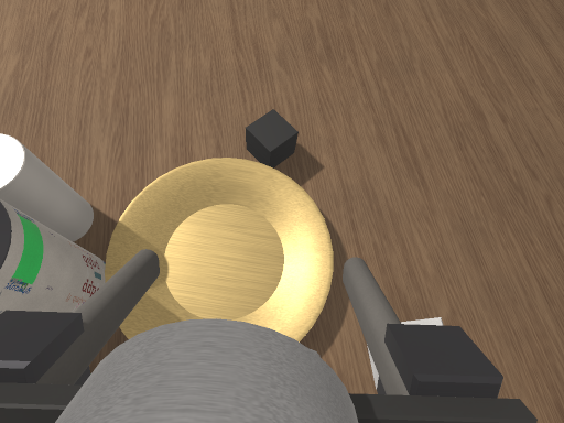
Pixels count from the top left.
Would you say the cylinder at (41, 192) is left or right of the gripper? left
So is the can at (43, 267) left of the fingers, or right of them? left
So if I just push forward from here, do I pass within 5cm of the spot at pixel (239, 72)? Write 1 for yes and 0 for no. 0
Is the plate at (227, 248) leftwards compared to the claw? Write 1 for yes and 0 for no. 1
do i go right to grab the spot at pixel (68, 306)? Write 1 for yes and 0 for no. 0
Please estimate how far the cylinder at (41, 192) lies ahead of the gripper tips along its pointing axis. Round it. 3in
